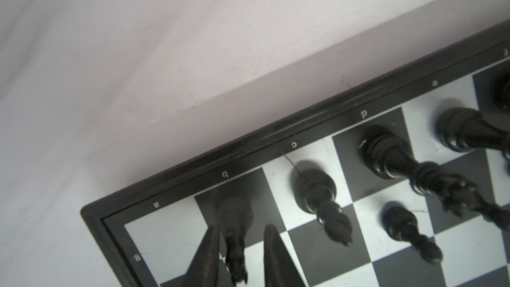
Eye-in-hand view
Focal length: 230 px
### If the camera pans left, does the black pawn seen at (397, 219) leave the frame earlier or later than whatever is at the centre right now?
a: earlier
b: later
a

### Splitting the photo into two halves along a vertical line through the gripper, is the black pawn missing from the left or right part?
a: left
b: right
a

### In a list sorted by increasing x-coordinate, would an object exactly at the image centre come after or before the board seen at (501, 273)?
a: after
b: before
b

